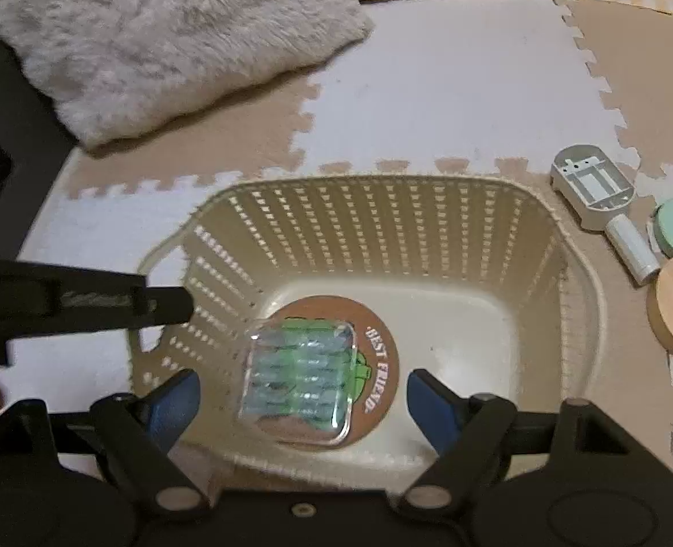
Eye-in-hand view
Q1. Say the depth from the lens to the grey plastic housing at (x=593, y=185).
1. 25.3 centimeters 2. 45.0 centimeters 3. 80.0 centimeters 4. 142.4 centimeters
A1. 1

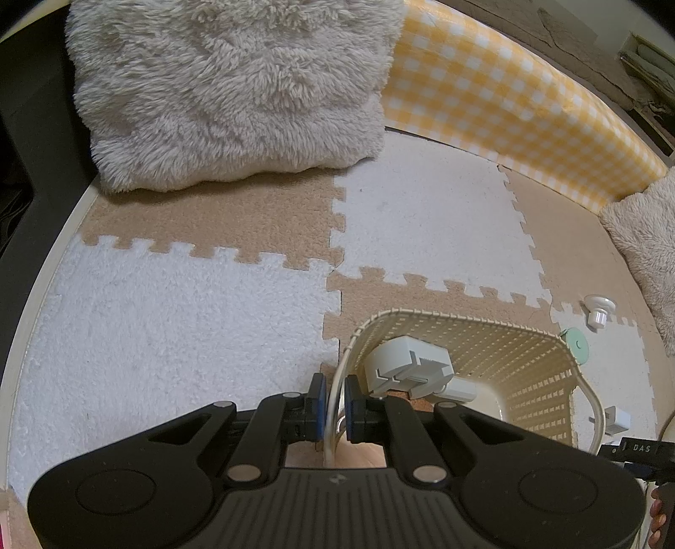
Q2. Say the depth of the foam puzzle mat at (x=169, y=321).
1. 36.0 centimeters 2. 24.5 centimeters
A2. 2

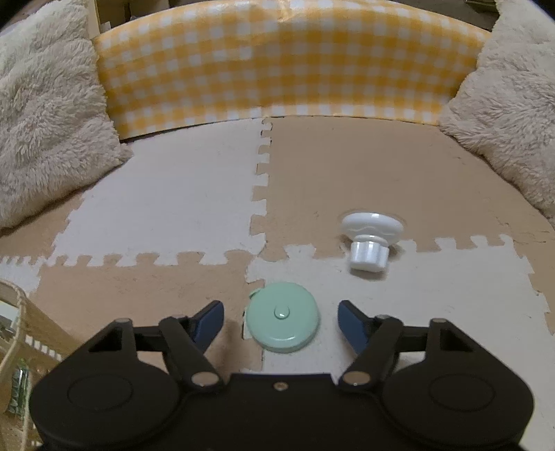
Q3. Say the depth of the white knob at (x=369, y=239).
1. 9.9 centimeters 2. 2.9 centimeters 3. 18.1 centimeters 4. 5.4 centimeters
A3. 3

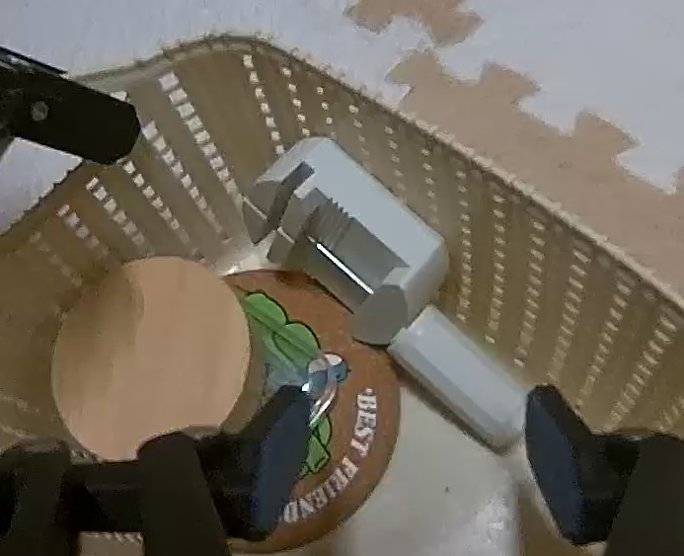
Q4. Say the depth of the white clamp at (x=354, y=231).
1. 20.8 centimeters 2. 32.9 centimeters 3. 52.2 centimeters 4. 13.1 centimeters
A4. 1

